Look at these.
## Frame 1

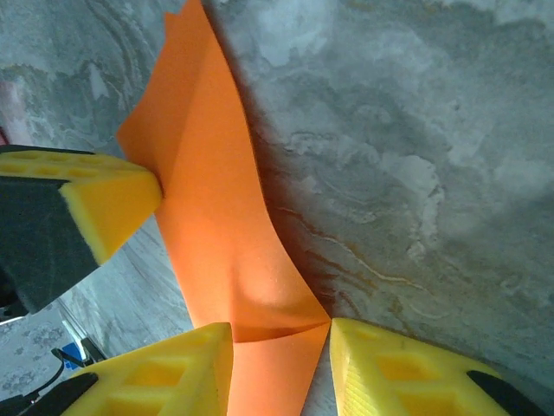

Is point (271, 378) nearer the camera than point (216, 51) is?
no
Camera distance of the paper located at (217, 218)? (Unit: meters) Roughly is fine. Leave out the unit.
0.12
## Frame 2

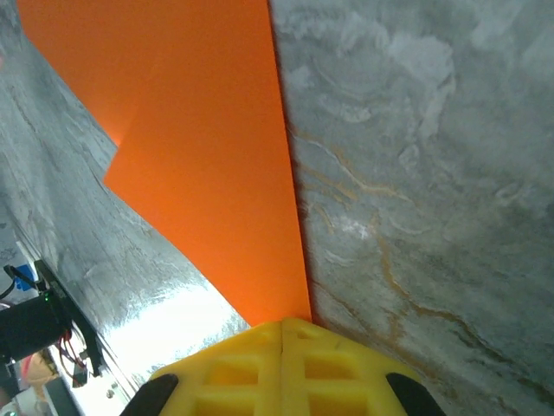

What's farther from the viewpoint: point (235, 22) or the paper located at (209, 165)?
paper located at (209, 165)
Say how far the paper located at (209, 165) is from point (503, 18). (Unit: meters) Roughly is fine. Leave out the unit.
0.09
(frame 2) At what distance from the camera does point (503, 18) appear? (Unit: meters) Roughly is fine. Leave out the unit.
0.05
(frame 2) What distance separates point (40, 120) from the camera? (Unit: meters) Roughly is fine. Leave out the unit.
0.26
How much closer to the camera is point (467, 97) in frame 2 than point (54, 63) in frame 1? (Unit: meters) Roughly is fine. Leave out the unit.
0.15
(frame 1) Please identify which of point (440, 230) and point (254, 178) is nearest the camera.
point (440, 230)
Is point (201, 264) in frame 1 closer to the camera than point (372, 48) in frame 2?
no
